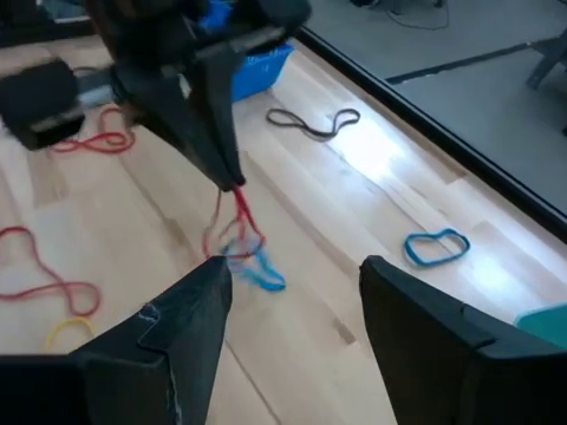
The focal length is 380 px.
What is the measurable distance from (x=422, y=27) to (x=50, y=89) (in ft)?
10.923

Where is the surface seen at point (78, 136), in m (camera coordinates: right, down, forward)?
(-0.212, -0.079, 0.385)

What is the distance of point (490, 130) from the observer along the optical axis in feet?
7.220

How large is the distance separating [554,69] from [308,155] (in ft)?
10.825

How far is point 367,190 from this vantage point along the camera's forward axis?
1.361 feet

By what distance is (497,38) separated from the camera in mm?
3104

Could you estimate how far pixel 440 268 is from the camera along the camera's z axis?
1.194 feet

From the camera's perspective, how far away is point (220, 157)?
0.228 metres

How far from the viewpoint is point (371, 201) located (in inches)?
15.98

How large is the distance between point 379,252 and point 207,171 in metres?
0.200

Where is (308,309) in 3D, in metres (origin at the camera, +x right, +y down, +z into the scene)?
(0.020, 0.078, 0.310)

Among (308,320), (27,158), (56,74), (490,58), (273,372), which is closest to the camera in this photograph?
(56,74)

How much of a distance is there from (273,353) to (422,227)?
0.676 feet

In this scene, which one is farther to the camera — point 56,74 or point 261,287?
point 261,287

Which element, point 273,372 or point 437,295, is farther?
point 273,372

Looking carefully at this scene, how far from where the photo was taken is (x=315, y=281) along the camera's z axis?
1.079 feet

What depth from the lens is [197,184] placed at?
14.76 inches

